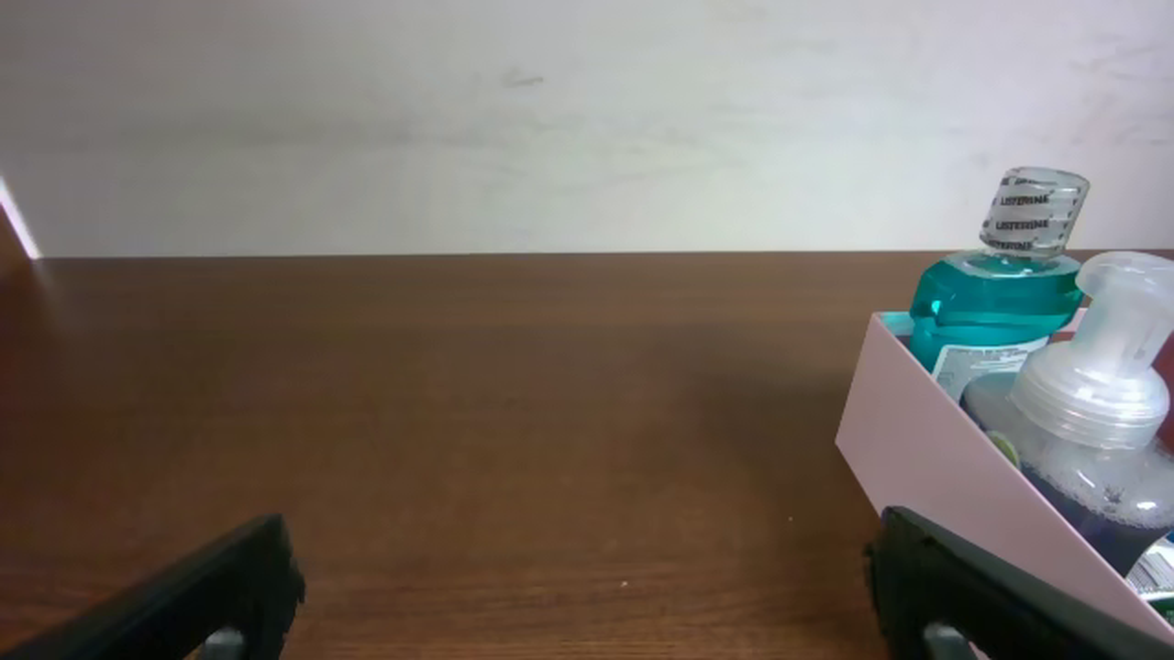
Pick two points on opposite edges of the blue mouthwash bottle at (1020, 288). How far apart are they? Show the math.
True span ≈ 5.3 cm
Edges: (975, 251), (1062, 324)
Span in pixels = √((1062 - 975)² + (324 - 251)²) = 114 px
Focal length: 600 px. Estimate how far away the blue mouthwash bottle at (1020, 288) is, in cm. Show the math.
Depth = focal length × true span / span in pixels = 600 × 5.3 / 114 = 27.9 cm
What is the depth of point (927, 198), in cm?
60.7
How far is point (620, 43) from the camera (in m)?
0.524
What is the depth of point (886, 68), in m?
0.542
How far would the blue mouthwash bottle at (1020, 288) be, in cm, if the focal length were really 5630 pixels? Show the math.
Depth = focal length × true span / span in pixels = 5630 × 5.3 / 114 = 261.7 cm
